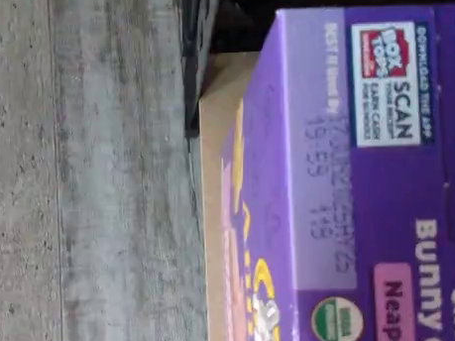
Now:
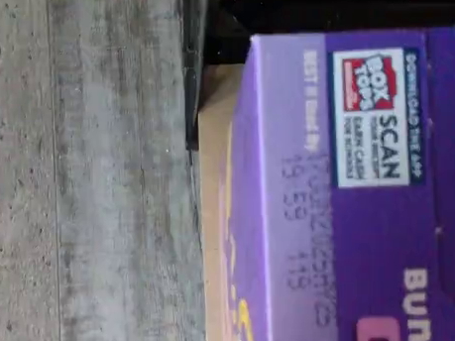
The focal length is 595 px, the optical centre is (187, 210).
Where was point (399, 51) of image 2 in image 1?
[411, 24]
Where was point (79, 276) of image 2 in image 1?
[81, 260]
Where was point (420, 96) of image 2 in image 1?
[430, 65]
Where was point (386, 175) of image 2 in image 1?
[399, 136]
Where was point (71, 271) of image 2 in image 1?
[73, 255]
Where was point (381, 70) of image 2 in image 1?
[395, 41]
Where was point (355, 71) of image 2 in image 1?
[372, 42]
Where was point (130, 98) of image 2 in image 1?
[129, 87]
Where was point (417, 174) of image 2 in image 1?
[428, 135]
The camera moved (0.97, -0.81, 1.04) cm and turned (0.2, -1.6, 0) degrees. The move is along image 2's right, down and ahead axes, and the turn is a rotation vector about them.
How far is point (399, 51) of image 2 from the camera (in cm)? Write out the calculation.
Same point in image 1: (411, 24)
Lens distortion: small
Without the rotation = (411, 24) rotated by (-0.2, 1.6, 0) degrees = (430, 24)
Parallax in x = 430 - 399 = 31 px
Pixels from centre = 430 - 187 = 243 px
Depth = (focal length * move right - pixels from centre * move ahead) / parallax = (595 * 0.97 - 243 * 1.04) / 31 = (577.15 - 252.72) / 31 = 324.43 / 31 = 10.5 cm
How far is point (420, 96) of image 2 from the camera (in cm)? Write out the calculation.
Same point in image 1: (430, 65)
Lens distortion: small
Without the rotation = (430, 65) rotated by (-0.2, 1.6, 0) degrees = (449, 65)
Parallax in y = 65 - 96 = -31 px
Pixels from centre = 65 - 210 = -145 px
Depth = (focal length * move down - pixels from centre * move ahead) / parallax = (595 * (-0.81) - (-145) * 1.04) / (-31) = (-481.95 - (-150.8)) / (-31) = -331.15 / (-31) = 10.7 cm
